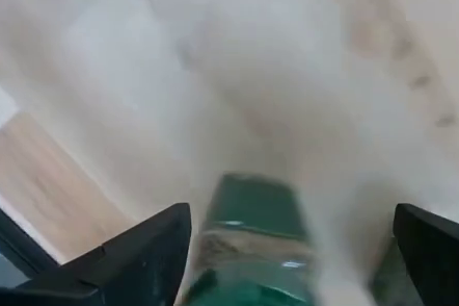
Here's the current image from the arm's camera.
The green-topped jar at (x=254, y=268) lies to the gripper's left.
